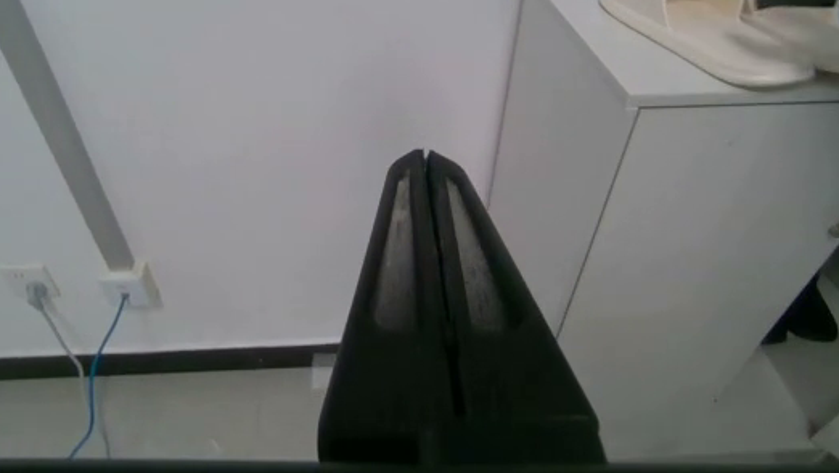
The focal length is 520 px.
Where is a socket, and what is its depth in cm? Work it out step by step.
Position in the image: (132, 282)
Edge pixels: (106, 299), (153, 282)
Size in the image = sqrt((153 - 106)^2 + (299 - 282)^2) = 50 px
Actual size ≈ 6.9 cm
Depth = focal length * actual size / size in the image = 520 * 6.9 / 50 = 71.8 cm
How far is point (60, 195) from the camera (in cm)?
60.3
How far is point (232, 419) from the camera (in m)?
0.789
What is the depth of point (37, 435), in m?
0.765
